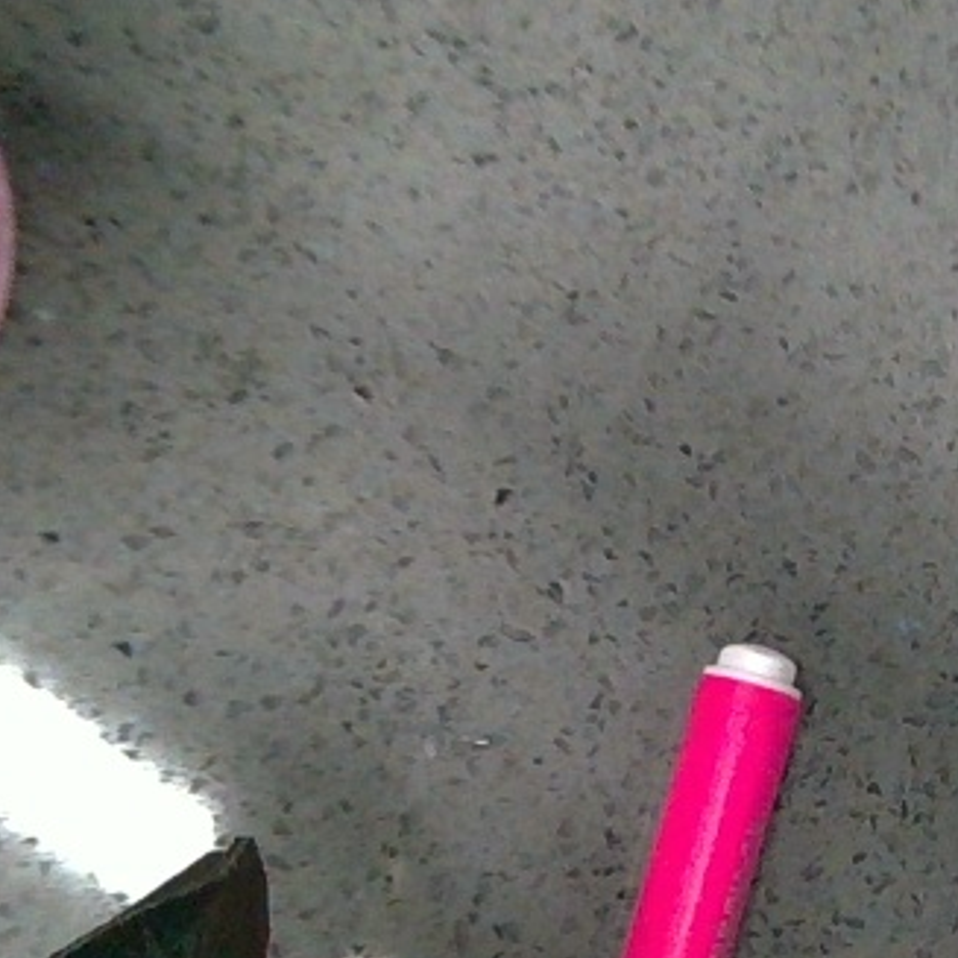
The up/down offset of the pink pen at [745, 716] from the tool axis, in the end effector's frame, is 0.024 metres down.
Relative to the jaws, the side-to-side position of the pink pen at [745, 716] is 0.006 metres right.
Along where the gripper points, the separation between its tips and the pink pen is 0.065 metres.
